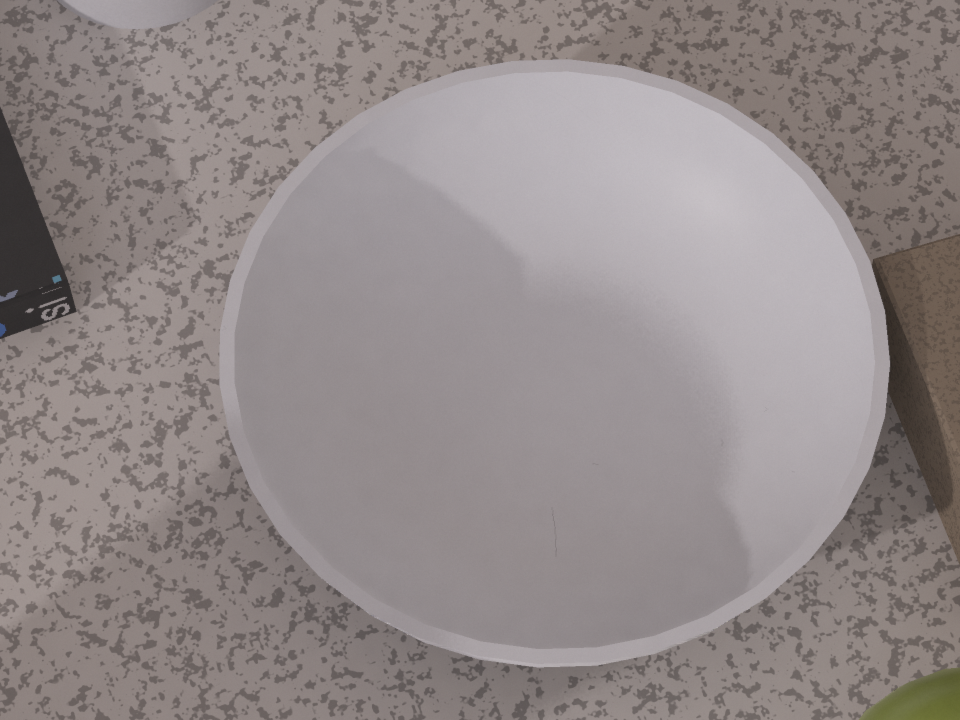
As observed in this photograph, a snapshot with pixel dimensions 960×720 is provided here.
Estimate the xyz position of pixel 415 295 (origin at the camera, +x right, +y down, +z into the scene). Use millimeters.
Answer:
(-14, -14, 666)

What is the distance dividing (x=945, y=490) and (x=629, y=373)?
0.233ft

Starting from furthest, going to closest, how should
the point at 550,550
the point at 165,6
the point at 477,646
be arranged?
1. the point at 165,6
2. the point at 550,550
3. the point at 477,646

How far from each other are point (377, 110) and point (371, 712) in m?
0.125

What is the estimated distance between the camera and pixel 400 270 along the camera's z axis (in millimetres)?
665

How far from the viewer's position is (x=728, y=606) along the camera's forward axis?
1.982ft

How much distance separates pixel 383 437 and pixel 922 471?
11.2 centimetres

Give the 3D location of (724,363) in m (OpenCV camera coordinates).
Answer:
(0.051, 0.001, 0.659)

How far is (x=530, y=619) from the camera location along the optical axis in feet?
2.058

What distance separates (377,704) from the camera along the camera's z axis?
63.2cm

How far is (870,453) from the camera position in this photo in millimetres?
618

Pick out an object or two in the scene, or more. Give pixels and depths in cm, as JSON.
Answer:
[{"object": "bowl", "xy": [554, 362], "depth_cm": 66.0}]

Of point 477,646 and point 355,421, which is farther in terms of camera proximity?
point 355,421

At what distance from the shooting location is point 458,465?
650 millimetres

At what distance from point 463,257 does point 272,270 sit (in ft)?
0.151

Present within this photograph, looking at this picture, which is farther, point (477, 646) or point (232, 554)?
point (232, 554)

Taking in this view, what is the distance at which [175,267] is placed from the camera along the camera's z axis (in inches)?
26.58

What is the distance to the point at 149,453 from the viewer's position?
2.153 feet
